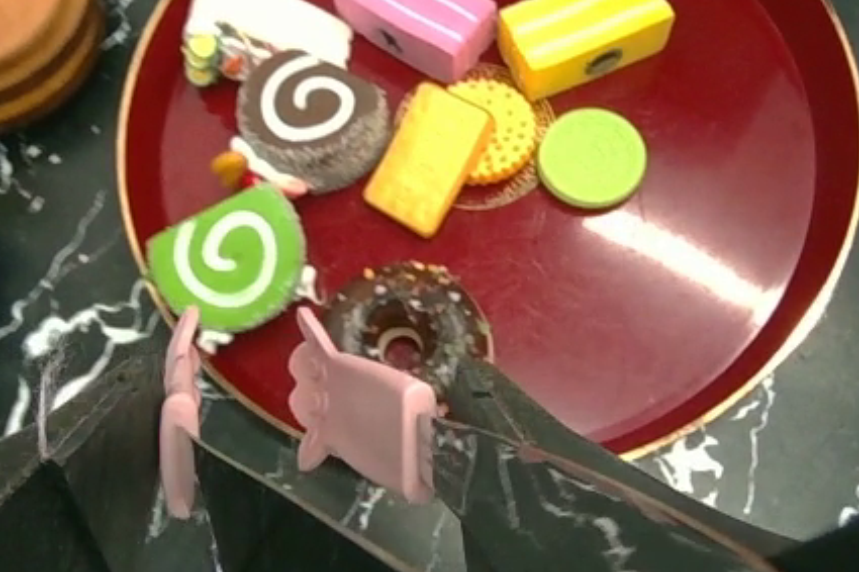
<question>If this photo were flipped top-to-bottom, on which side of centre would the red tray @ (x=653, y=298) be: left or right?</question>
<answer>right</answer>
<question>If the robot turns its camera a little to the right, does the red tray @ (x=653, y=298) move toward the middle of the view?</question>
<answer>yes</answer>
